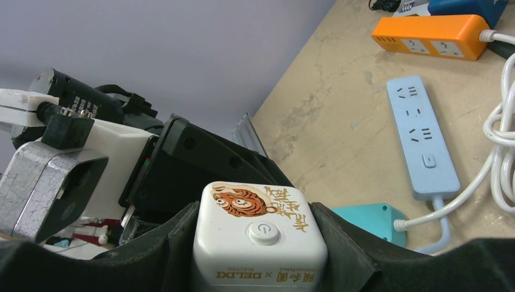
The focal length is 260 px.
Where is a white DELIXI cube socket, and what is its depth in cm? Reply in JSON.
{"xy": [260, 249], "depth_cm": 10.5}
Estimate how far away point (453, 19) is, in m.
0.313
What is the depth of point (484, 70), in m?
0.312
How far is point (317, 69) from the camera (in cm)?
58.8
